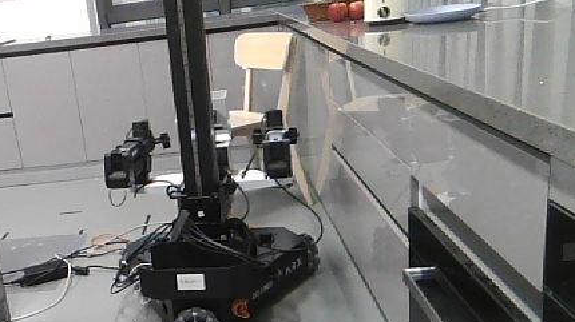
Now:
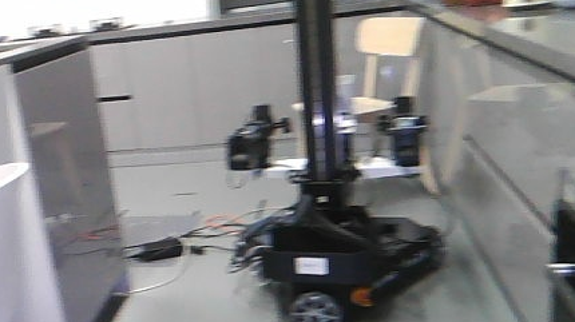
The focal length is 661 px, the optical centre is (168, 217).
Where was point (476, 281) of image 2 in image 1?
[346, 285]
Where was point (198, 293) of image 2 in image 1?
[83, 315]
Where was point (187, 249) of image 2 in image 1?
[72, 270]
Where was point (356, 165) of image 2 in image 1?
[234, 177]
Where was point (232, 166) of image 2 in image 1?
[108, 185]
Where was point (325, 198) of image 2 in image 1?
[202, 212]
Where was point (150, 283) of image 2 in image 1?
[32, 309]
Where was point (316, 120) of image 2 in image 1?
[192, 135]
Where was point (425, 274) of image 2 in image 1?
[300, 281]
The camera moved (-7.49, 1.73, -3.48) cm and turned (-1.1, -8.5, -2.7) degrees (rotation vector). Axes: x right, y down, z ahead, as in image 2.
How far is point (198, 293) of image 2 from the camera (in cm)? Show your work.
Same point in image 1: (83, 315)
Lens distortion: small
Without the rotation = (83, 315) rotated by (1.1, 8.5, 2.7) degrees = (177, 300)
Shift in x = 177 - 198 = -21 px
Pixels from centre = 177 - 168 = 9 px
Depth = (focal length × move right - pixels from centre × move ahead) / shift = (661 × (-7.49) - 9 × (-3.48)) / (-21) = (-4950.89 - (-31.32)) / (-21) = -4919.57 / (-21) = 234.3 cm
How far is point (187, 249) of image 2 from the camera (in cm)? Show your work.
Same point in image 1: (72, 270)
Lens distortion: small
Without the rotation = (72, 270) rotated by (1.1, 8.5, 2.7) degrees = (169, 255)
Shift in x = 169 - 187 = -18 px
Pixels from centre = 169 - 168 = 1 px
Depth = (focal length × move right - pixels from centre × move ahead) / shift = (661 × (-7.49) - 1 × (-3.48)) / (-18) = (-4950.89 - (-3.48)) / (-18) = -4947.41 / (-18) = 274.9 cm
